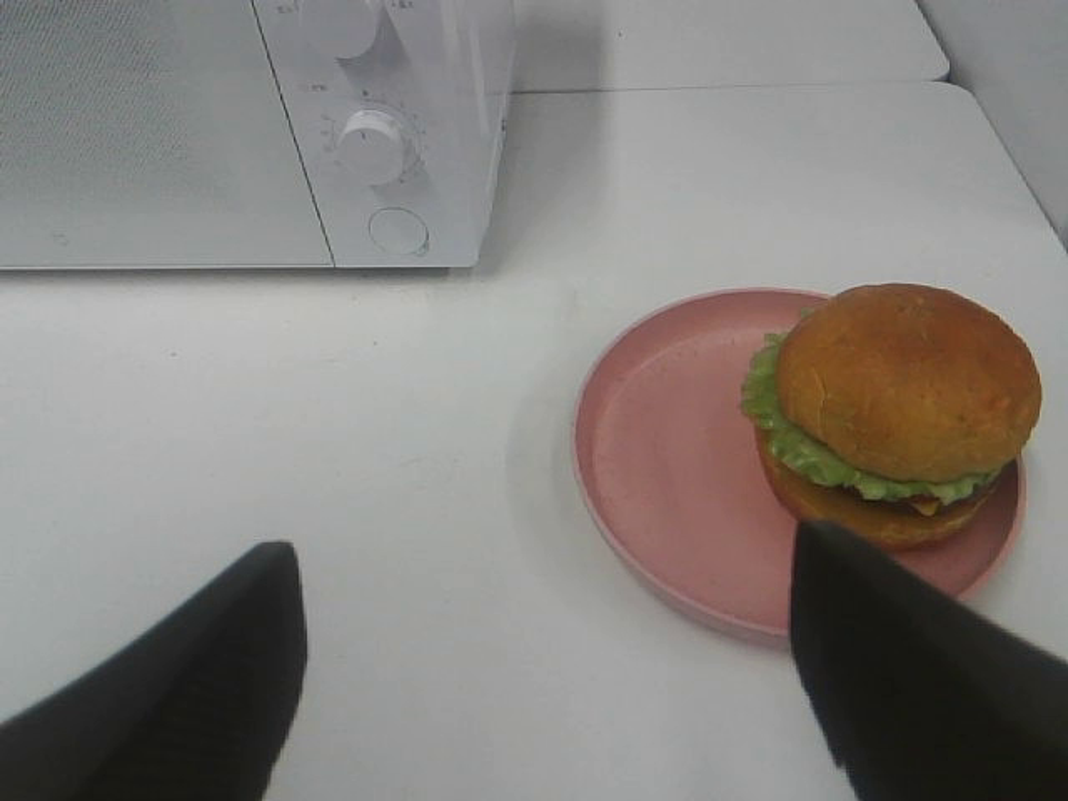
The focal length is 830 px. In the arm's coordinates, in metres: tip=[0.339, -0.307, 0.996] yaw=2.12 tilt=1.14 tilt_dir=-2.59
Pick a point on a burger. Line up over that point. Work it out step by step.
Burger: at (901, 409)
Spot straight below the gripper: below the picture
Error right in the picture ≈ 0.144 m
Error up in the picture ≈ 0.164 m
Picture right, in the arm's axes = (cos(yaw), sin(yaw)) = (cos(2.12), sin(2.12)) = (-0.522, 0.853)
Picture up, in the arm's axes = (-sin(yaw), cos(yaw)) = (-0.853, -0.522)
Move = error right × picture right + error up × picture up = 0.144 × (-0.522, 0.853) + 0.164 × (-0.853, -0.522) = (-0.215, 0.037) m
New position = tip + move = (0.339, -0.307) + (-0.215, 0.037) = (0.124, -0.270) m
Length of the move = √((-0.215)² + 0.037²) = 0.218 m
Lined up to begin with (within 0.02 m)? 0.218 ≥ 0.02, so no
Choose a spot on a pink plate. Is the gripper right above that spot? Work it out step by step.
Pink plate: at (668, 453)
Spot straight below the gripper: below the picture
Error right in the picture ≈ 0.072 m
Error up in the picture ≈ 0.216 m
Picture right, in the arm's axes = (cos(yaw), sin(yaw)) = (cos(2.12), sin(2.12)) = (-0.522, 0.853)
Picture up, in the arm's axes = (-sin(yaw), cos(yaw)) = (-0.853, -0.522)
Move = error right × picture right + error up × picture up = 0.072 × (-0.522, 0.853) + 0.216 × (-0.853, -0.522) = (-0.222, -0.051) m
New position = tip + move = (0.339, -0.307) + (-0.222, -0.051) = (0.117, -0.358) m
Length of the move = √((-0.222)² + (-0.051)²) = 0.228 m
Lined up (within 0.02 m)? 0.228 ≥ 0.02, so no
